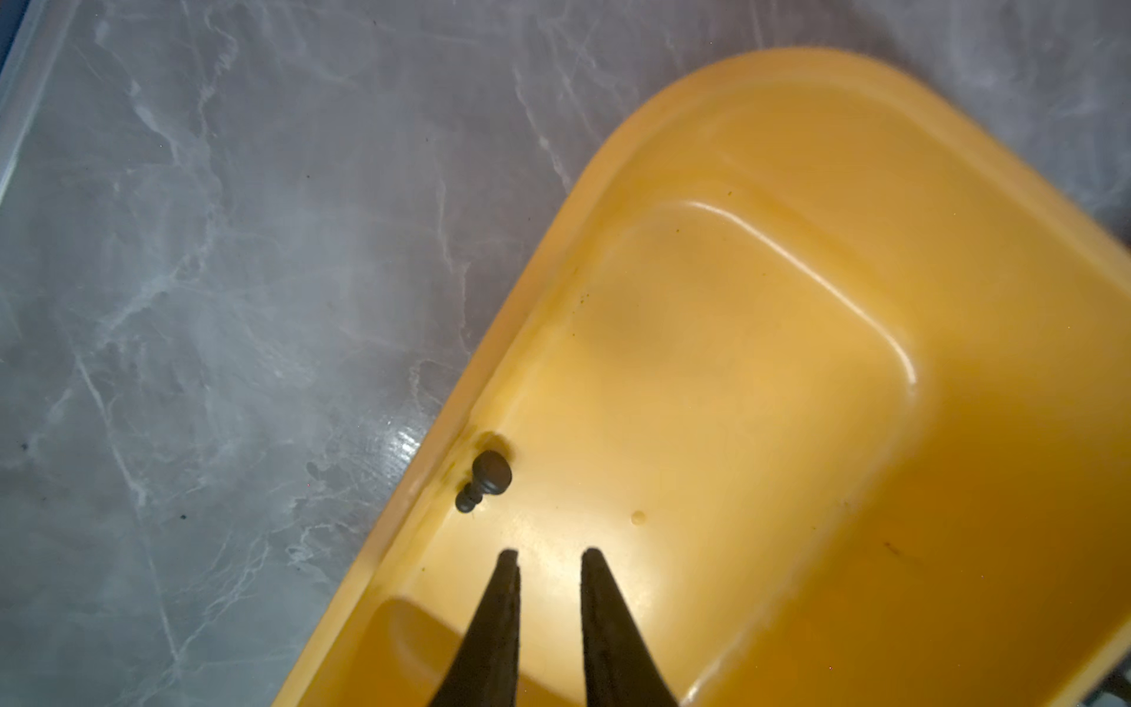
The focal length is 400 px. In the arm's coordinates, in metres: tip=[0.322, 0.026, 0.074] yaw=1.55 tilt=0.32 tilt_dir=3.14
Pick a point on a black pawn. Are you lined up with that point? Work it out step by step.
Black pawn: at (489, 467)
Where the gripper would land: (548, 463)
Offset right in the image ≈ -0.022 m
Offset up in the image ≈ 0.003 m
Image right, in the arm's axes = (cos(yaw), sin(yaw)) = (cos(1.55), sin(1.55)) = (0.021, 1.000)
Image up, in the arm's axes = (-sin(yaw), cos(yaw)) = (-1.000, 0.021)
Move = offset right * image right + offset up * image up = -0.022 * (0.021, 1.000) + 0.003 * (-1.000, 0.021) = (-0.003, -0.022) m
New position = tip + move = (0.322, 0.026) + (-0.003, -0.022) = (0.319, 0.004) m
Distance to move = sqrt((-0.003)^2 + (-0.022)^2) = 0.022 m
Lined up (within 0.02 m)? 0.022 >= 0.02, so no
